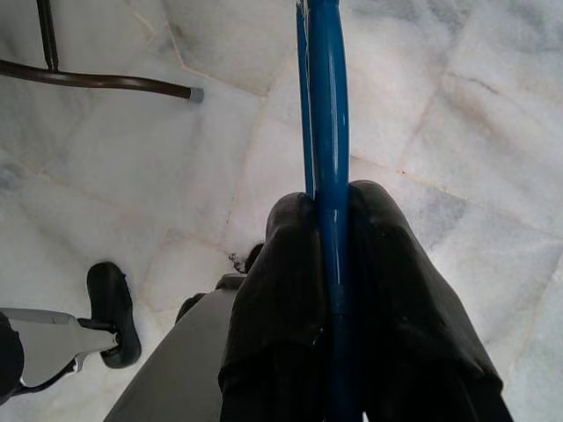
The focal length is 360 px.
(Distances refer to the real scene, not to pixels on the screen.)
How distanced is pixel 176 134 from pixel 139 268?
254 mm

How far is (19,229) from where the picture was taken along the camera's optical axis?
0.67m

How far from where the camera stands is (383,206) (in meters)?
0.08

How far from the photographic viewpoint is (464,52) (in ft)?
2.09

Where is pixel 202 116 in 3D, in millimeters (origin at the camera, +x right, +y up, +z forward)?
(-145, 164, 655)

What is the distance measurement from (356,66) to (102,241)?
56.5cm

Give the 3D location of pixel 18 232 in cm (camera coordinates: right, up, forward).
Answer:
(-49.6, -5.0, 67.1)

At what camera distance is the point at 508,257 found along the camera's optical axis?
623mm

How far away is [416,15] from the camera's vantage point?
644 millimetres

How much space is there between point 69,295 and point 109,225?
152mm

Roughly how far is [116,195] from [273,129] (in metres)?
0.31

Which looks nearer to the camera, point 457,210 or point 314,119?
point 314,119

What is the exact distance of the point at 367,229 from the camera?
7.3cm

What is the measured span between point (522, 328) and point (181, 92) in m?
0.72

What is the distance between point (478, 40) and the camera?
63.7 centimetres

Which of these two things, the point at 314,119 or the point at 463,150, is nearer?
the point at 314,119

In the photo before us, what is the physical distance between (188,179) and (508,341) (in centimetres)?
63.5

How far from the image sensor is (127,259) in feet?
2.15

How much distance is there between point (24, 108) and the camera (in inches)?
26.87

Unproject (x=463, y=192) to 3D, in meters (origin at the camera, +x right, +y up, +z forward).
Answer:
(0.319, 0.025, 0.629)
